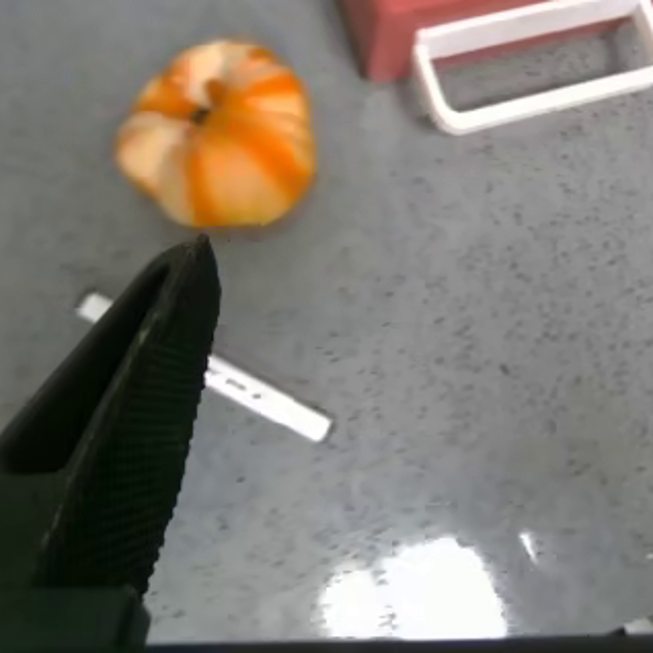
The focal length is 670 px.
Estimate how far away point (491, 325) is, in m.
0.39
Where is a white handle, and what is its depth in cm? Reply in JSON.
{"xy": [469, 35], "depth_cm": 36.5}
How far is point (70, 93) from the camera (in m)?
0.37
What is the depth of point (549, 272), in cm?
39.9
